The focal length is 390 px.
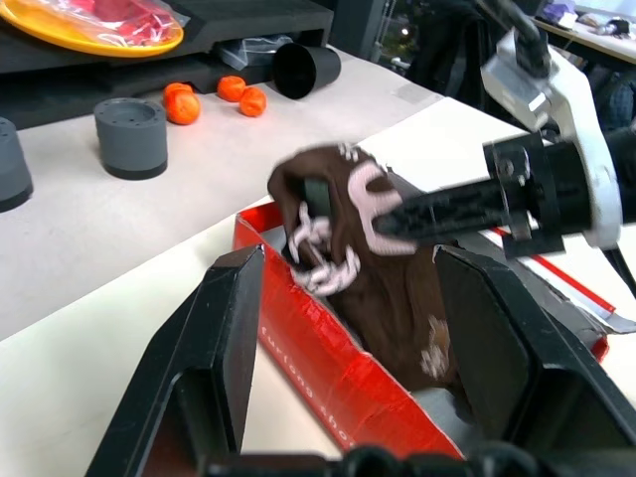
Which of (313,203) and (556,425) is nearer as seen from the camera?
(556,425)

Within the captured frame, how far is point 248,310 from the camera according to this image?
0.266 feet

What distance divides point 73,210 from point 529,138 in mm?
332

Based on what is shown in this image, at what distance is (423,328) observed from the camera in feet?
0.729

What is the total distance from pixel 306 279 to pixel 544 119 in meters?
0.138

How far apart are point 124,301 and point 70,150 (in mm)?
201

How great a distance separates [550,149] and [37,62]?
432mm

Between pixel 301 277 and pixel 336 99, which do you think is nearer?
pixel 301 277

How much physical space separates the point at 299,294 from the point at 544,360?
0.531 ft

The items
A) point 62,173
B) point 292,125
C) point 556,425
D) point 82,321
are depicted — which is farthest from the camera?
point 292,125

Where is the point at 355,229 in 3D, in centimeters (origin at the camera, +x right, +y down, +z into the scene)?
(2.1, -0.6, 22.5)

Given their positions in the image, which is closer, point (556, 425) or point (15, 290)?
point (556, 425)

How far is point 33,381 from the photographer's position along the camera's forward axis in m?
0.217

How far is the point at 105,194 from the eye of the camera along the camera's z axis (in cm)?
34.4

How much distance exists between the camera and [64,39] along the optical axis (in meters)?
0.344

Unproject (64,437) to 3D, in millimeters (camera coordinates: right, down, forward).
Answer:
(-131, 103, 200)

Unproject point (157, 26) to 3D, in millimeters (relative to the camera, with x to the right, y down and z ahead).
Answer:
(-173, -229, 417)

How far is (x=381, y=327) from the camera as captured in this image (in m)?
0.231

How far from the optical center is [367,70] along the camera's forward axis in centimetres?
76.6

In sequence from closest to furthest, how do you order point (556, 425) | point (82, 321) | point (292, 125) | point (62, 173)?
point (556, 425)
point (82, 321)
point (62, 173)
point (292, 125)

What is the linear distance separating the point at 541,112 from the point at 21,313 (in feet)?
1.033

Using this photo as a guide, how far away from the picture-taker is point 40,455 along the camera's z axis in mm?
193

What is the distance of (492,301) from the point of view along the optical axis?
0.073 m
